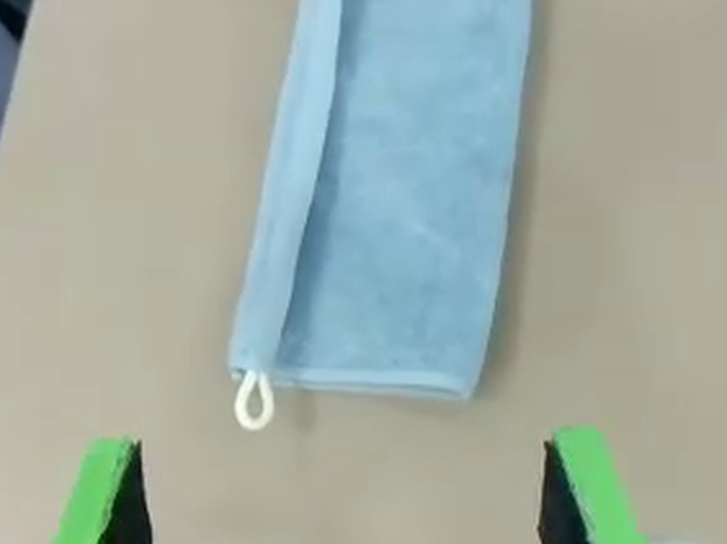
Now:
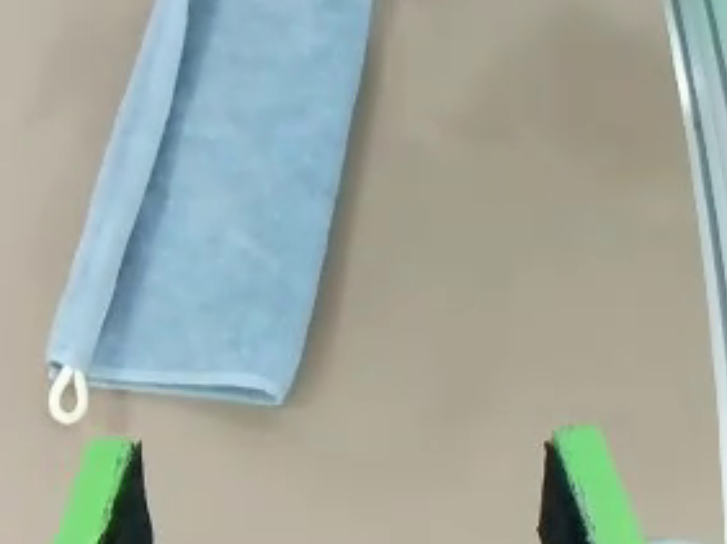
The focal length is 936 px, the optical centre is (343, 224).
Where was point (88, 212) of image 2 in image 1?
[258, 204]
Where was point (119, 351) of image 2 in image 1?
[302, 351]
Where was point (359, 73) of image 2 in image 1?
[525, 40]
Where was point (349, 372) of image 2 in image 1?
[536, 362]
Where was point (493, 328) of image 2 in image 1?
[679, 311]
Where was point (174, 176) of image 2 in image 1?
[342, 162]
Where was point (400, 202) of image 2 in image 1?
[578, 179]
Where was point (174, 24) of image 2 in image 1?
out of view
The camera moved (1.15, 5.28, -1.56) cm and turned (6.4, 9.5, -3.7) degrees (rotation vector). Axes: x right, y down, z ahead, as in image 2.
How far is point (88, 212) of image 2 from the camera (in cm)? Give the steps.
In image 1: (258, 204)
Lens distortion: small
Corrected for the turn = (258, 204) rotated by (-6.4, -9.5, 3.7) degrees = (95, 299)
Disparity in y = 299 - 212 = 87 px
Pixels from centre = 299 - 224 = 75 px
Depth = (focal length × move down - pixels from centre × move ahead) / disparity = (936 × 5.28 - 75 × (-1.56)) / 87 = (4942.08 - (-117)) / 87 = 5059.08 / 87 = 58.2 cm
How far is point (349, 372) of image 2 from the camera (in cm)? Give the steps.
In image 1: (536, 362)
Lens distortion: small
Corrected for the turn = (536, 362) rotated by (-6.4, -9.5, 3.7) degrees = (368, 475)
Disparity in y = 475 - 372 = 103 px
Pixels from centre = 475 - 224 = 251 px
Depth = (focal length × move down - pixels from centre × move ahead) / disparity = (936 × 5.28 - 251 × (-1.56)) / 103 = (4942.08 - (-391.56)) / 103 = 5333.64 / 103 = 51.8 cm
